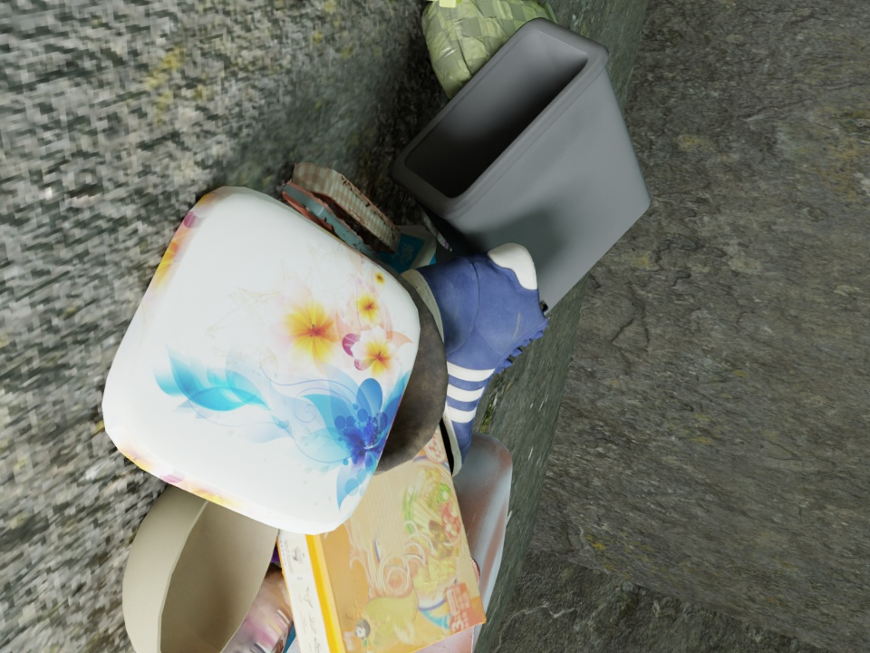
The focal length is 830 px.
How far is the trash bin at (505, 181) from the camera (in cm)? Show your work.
Opposite edges: (605, 48), (439, 219)
Physical size across the view ≈ 22.2 cm
Size in the image = √((605 − 439)² + (219 − 48)²) = 238 px
Distance = focal length × physical size ÷ size in the image = 830 × 22.2 ÷ 238 = 77.4 cm
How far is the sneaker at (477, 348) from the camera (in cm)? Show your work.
Opposite edges: (407, 271), (457, 472)
Physical size across the view ≈ 18.4 cm
Size in the image = √((457 − 407)² + (472 − 271)²) = 207 px
Distance = focal length × physical size ÷ size in the image = 830 × 18.4 ÷ 207 = 73.8 cm
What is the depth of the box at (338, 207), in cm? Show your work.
Opposite edges: (291, 175), (399, 239)
Physical size across the view ≈ 10.1 cm
Size in the image = √((399 − 291)² + (239 − 175)²) = 126 px
Distance = focal length × physical size ÷ size in the image = 830 × 10.1 ÷ 126 = 66.5 cm
